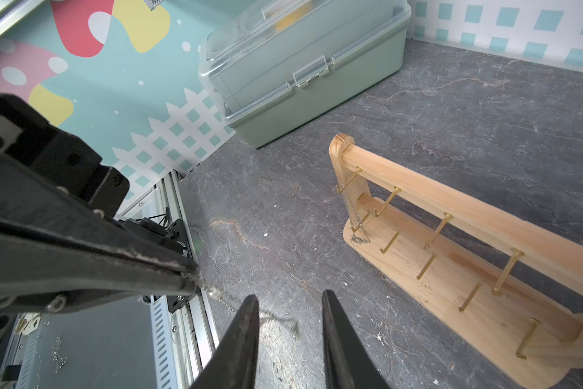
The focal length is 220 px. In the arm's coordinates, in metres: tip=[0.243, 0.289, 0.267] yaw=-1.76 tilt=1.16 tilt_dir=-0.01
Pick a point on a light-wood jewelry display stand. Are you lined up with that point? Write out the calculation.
Light-wood jewelry display stand: at (454, 215)
Spot straight below the gripper: (363, 351)
Error right in the image ≈ 0.099 m
Error up in the image ≈ 0.066 m
Image right, in the arm's axes = (cos(yaw), sin(yaw)) = (cos(-1.76), sin(-1.76)) = (-0.188, -0.982)
Image up, in the arm's axes = (-sin(yaw), cos(yaw)) = (0.982, -0.188)
Move = error right · image right + error up · image up = 0.099 · (-0.188, -0.982) + 0.066 · (0.982, -0.188) = (0.046, -0.110) m
Goal = tip + move = (0.243, 0.289) + (0.046, -0.110) = (0.289, 0.179) m
Distance to move = √(0.046² + (-0.110)²) = 0.119 m
Lined up (within 0.02 m)? 0.119 ≥ 0.02, so no
